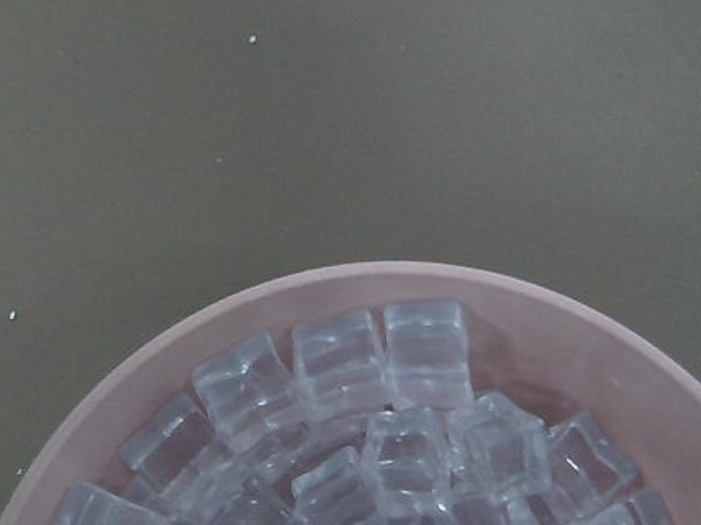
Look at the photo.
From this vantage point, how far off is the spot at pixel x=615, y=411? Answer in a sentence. The distance from the camera to the spot at pixel x=615, y=411 is 8.1in.
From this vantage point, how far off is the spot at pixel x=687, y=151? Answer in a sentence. The distance from the camera to the spot at pixel x=687, y=151 is 12.6in.
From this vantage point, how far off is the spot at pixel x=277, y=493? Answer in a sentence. The distance from the camera to the spot at pixel x=277, y=493 is 8.3in.
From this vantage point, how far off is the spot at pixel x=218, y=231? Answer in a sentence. The distance from the camera to the spot at pixel x=218, y=231 is 12.1in.
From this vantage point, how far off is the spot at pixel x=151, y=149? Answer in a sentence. The distance from the camera to the spot at pixel x=151, y=149 is 12.7in.
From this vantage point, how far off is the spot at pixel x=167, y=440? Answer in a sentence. The distance from the camera to the spot at pixel x=167, y=440 is 8.1in.
